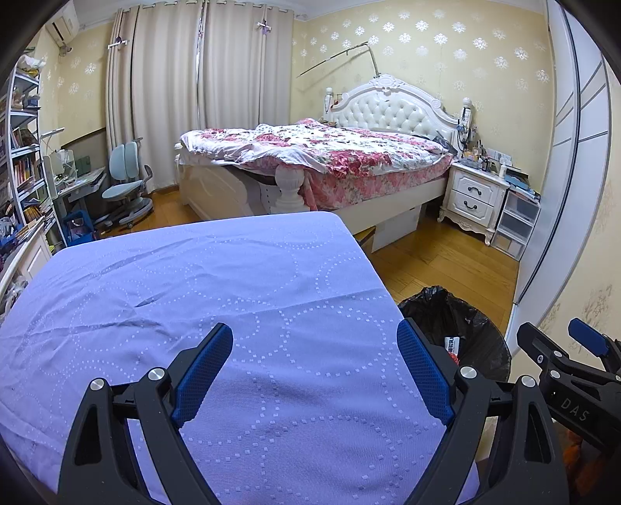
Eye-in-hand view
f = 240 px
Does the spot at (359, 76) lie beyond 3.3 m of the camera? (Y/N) N
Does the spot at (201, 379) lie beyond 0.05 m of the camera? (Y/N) Y
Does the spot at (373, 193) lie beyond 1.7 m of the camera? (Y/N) N
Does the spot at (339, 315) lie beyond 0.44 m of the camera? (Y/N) N
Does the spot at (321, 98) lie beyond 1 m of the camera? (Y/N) Y
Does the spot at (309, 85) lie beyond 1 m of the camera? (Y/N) Y
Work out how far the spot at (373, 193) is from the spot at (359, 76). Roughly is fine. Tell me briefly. ~2.3 m
